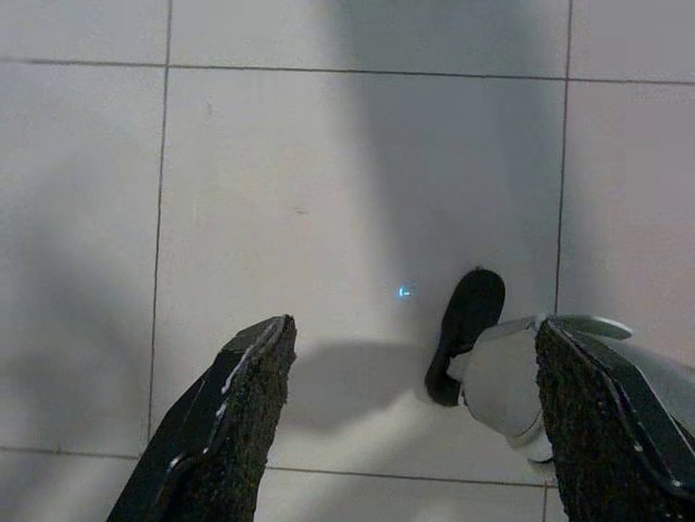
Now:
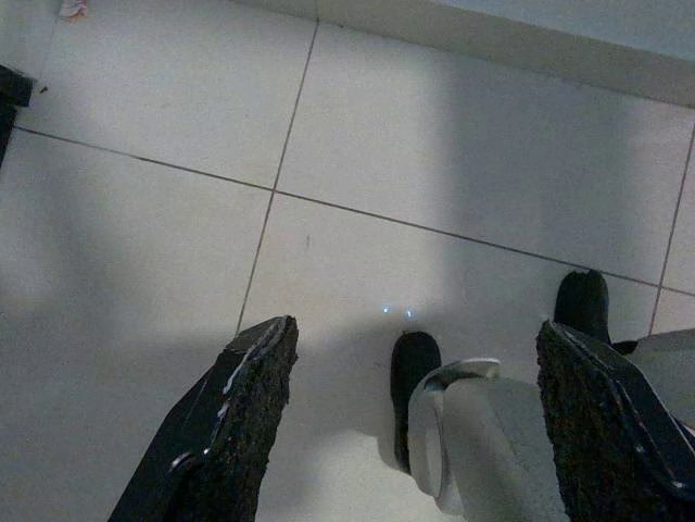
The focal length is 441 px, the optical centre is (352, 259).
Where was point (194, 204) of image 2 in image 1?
[102, 91]
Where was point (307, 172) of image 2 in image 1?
[202, 43]
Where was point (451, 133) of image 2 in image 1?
out of view
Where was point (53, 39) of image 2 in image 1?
out of view
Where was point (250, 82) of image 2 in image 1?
out of view
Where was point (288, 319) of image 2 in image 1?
on the gripper
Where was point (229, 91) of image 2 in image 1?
out of view
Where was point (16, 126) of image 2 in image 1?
out of view
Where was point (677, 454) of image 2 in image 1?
on the gripper
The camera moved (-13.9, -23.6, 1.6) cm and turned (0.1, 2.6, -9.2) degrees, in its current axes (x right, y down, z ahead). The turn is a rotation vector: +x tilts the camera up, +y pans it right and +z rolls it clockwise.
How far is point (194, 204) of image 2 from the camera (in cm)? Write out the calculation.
Match in image 1: (102, 91)
Lens distortion: small
Without the rotation = (102, 91) rotated by (-0.1, -2.6, 9.2) degrees = (106, 47)
Shift in y = 47 − 204 = -157 px
Pixels from centre = 47 − 259 = -212 px
Depth = (focal length × move down − pixels from centre × move ahead) ÷ shift = (441 × (-23.6) − (-212) × 1.6) ÷ (-157) = (-10407.6 − (-339.2)) ÷ (-157) = -10068.4 ÷ (-157) = 64.1 cm
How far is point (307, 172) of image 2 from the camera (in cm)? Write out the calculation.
Match in image 1: (202, 43)
Lens distortion: small
Without the rotation = (202, 43) rotated by (-0.1, -2.6, 9.2) degrees = (217, 18)
Shift in y = 18 − 172 = -154 px
Pixels from centre = 18 − 259 = -241 px
Depth = (focal length × move down − pixels from centre × move ahead) ÷ shift = (441 × (-23.6) − (-241) × 1.6) ÷ (-154) = (-10407.6 − (-385.6)) ÷ (-154) = -10022 ÷ (-154) = 65.1 cm
